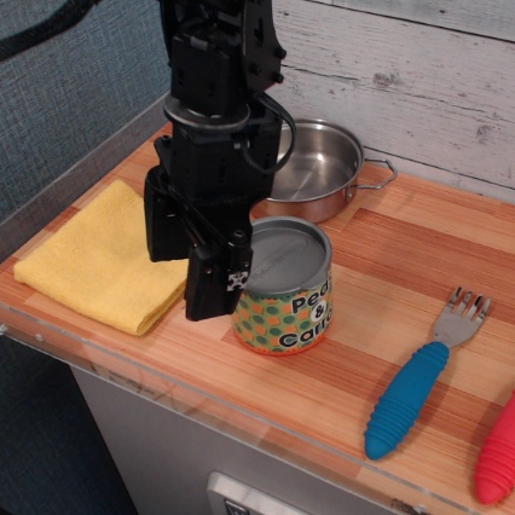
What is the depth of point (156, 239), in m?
0.413
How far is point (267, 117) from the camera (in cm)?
35.1
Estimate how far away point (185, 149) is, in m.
0.348
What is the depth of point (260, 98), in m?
0.364
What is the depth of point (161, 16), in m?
0.320
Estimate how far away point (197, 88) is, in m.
0.329
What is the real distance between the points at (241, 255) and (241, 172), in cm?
4.3
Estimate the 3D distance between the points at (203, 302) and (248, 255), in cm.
3.4
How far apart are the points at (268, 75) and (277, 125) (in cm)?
2.4
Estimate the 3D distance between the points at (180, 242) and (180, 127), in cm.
9.3
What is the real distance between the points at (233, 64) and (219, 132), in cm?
3.1
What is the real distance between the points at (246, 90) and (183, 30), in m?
0.036
